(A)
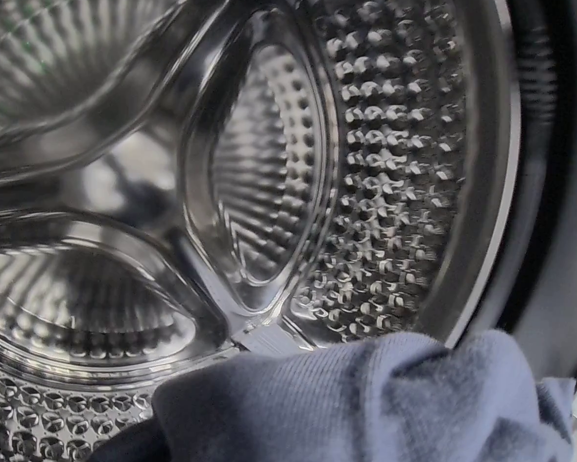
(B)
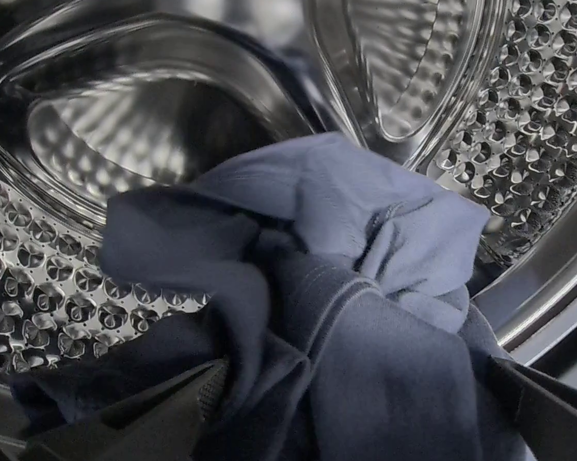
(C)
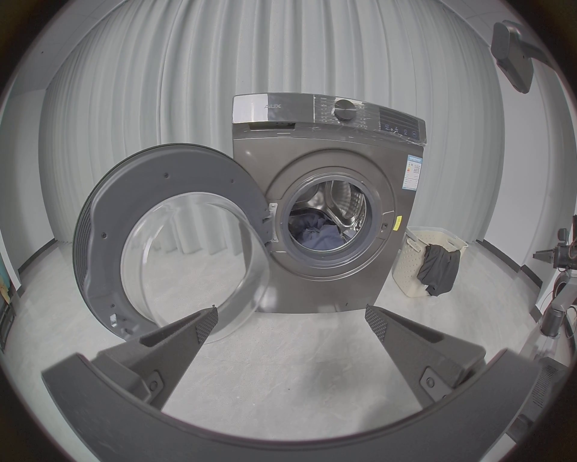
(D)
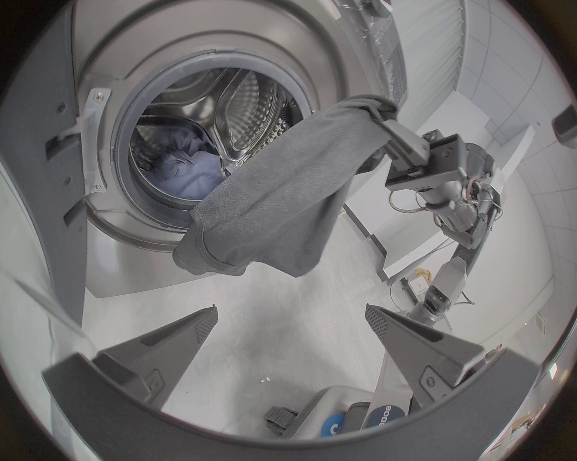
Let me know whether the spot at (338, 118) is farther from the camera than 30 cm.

No.

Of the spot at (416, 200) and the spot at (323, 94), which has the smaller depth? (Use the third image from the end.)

The spot at (416, 200).

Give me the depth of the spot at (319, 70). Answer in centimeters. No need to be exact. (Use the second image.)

~20 cm.

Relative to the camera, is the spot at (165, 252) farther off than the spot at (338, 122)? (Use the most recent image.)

Yes.

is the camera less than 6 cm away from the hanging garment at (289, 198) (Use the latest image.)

No.

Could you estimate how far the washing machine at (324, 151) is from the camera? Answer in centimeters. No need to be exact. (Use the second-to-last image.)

~39 cm.

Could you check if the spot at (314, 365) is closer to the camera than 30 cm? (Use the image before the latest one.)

No.

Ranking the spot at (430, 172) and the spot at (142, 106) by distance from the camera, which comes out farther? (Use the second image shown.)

The spot at (430, 172).

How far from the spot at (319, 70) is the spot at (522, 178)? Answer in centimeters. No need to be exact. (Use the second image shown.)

~22 cm.

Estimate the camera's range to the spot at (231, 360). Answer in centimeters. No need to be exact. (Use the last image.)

~40 cm.

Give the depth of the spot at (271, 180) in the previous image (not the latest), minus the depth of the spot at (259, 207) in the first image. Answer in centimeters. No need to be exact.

11 cm.

